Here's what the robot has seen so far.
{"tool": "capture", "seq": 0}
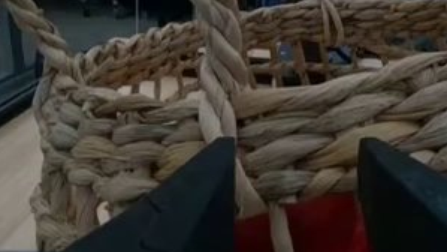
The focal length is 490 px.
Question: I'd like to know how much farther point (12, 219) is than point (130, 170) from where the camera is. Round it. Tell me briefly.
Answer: Roughly 28 cm.

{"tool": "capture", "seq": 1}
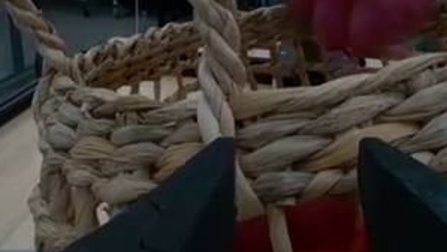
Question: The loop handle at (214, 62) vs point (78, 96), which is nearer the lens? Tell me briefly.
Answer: It's the loop handle at (214, 62).

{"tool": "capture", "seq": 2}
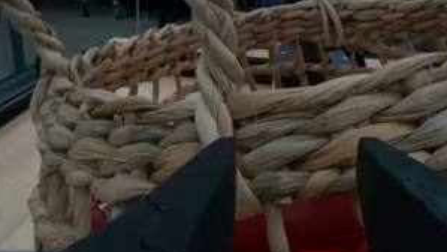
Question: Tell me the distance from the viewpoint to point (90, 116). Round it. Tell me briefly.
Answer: Point (90, 116) sits about 16 cm away.

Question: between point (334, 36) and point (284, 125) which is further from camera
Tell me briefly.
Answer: Looks like point (334, 36).

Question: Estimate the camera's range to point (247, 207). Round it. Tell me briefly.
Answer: Point (247, 207) sits about 13 cm away.

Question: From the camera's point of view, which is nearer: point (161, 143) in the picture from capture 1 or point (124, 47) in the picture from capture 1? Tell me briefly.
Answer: Looks like point (161, 143) in the picture from capture 1.

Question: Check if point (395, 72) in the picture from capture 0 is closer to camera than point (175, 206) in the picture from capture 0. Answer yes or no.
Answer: No

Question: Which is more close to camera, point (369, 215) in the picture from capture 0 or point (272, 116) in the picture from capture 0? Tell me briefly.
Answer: Point (369, 215) in the picture from capture 0, I think.

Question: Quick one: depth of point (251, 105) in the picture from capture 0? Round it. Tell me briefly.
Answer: 13 cm from the camera.

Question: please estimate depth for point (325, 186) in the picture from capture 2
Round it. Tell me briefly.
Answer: Roughly 13 cm.

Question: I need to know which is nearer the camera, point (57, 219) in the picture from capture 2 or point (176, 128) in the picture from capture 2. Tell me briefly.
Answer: Pretty sure it's point (176, 128) in the picture from capture 2.

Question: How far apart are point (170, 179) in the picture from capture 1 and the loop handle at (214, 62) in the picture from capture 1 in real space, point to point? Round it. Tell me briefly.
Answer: Roughly 5 cm.

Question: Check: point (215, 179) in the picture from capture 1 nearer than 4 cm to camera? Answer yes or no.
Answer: No

